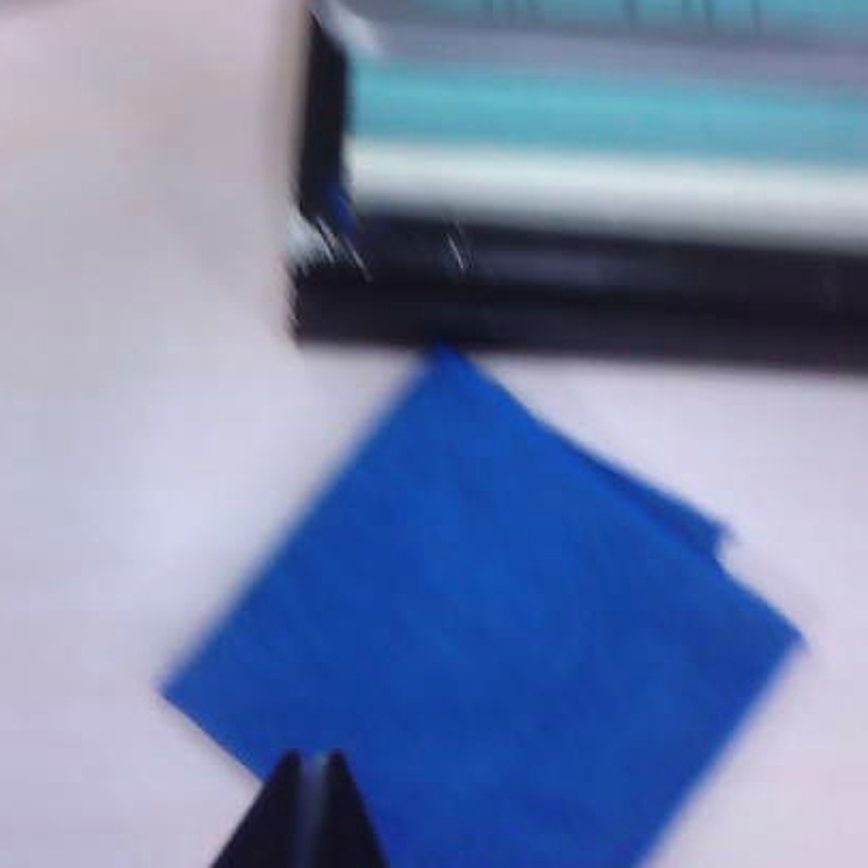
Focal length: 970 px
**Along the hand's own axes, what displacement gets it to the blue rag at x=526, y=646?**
4.7 centimeters to the right, then 16.6 centimeters down, then 17.4 centimeters forward

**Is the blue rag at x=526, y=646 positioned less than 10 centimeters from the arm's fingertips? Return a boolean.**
False

